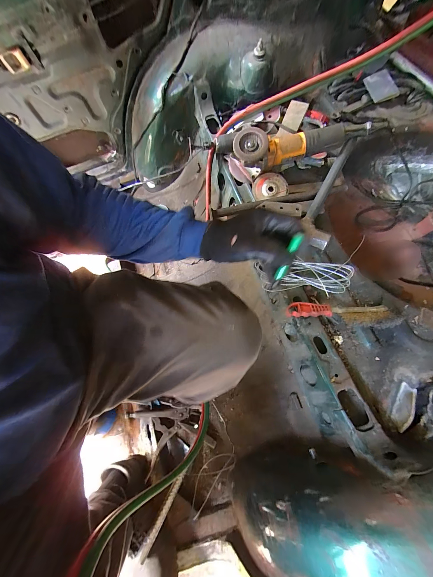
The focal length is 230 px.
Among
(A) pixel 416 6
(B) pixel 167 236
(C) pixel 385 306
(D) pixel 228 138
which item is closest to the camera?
(B) pixel 167 236

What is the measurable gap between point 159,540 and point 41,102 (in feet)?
4.32

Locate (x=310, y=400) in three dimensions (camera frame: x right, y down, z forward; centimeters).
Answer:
(21.6, 25.7, 52.4)

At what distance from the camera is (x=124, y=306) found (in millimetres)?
346

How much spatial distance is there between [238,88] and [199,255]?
0.70 metres

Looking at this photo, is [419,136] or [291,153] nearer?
[291,153]

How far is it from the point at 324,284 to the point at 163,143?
0.77 metres

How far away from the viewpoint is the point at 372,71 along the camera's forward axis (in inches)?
29.39

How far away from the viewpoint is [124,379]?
353 millimetres

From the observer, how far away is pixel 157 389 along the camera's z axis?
35.3cm

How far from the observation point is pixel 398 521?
0.30 m

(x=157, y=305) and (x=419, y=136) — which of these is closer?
(x=157, y=305)

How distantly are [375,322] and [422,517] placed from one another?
0.30 m

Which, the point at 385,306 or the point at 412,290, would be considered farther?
the point at 412,290

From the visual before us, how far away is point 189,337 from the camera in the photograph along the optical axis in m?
0.32

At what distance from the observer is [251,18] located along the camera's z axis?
0.73 m

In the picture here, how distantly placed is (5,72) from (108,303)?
876 mm

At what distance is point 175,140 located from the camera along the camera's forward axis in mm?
822

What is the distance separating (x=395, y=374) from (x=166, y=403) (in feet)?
1.93

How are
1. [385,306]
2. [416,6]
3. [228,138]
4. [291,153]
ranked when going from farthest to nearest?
[416,6] → [228,138] → [291,153] → [385,306]

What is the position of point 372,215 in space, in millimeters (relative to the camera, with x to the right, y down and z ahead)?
(509, -239, 748)

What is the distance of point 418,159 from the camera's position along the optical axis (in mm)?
793

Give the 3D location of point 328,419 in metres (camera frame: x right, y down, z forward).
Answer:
(0.236, 0.276, 0.481)
